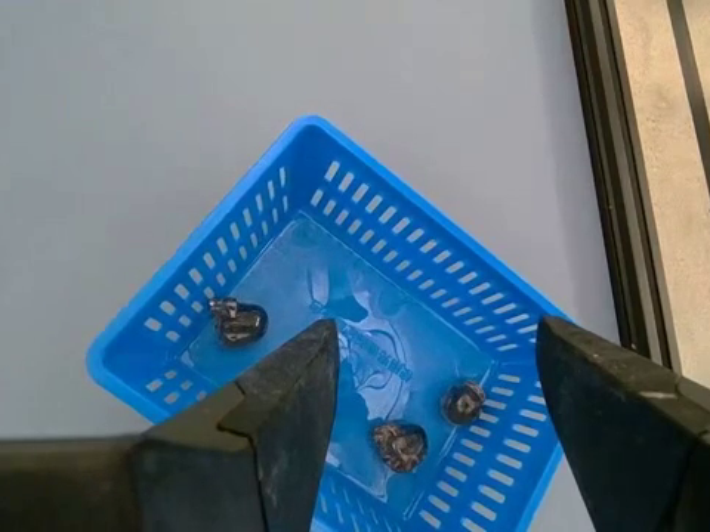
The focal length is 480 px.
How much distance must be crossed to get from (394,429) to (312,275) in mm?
76

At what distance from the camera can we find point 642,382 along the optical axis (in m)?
0.069

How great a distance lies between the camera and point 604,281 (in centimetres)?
26.0

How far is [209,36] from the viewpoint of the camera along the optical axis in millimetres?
233

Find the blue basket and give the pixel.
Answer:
(345, 368)

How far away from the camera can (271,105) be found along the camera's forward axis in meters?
0.234

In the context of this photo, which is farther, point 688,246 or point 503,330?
point 688,246

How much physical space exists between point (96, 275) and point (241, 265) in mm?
58

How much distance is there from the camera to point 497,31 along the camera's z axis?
27.7cm

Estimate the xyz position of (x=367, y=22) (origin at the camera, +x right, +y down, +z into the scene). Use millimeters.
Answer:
(7, -130, 256)

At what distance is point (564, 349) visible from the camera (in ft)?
0.285

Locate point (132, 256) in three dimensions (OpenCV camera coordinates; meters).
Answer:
(-0.092, -0.004, 0.205)

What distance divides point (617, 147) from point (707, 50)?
1612mm

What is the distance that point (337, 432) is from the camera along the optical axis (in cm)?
20.9

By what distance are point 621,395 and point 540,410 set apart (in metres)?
0.134

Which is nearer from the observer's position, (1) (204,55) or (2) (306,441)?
(2) (306,441)

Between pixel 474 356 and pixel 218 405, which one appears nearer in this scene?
pixel 218 405

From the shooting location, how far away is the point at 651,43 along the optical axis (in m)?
1.367
